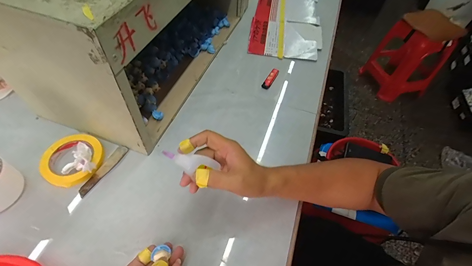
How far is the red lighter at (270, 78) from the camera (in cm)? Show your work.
Endpoints: (276, 68), (264, 88)
True span: about 6.4 cm
Span in pixels = sqrt((276 - 264)^2 + (88 - 68)^2) = 23 px
Focal length: about 250 px
Depth = focal length * true span / span in pixels = 250 * 6.4 / 23 = 69.6 cm
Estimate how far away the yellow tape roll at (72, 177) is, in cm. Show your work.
Endpoints: (39, 160), (103, 160)
True span: about 12.6 cm
Span in pixels = 103 - 39 = 64 px
Depth = focal length * true span / span in pixels = 250 * 12.6 / 64 = 49.2 cm
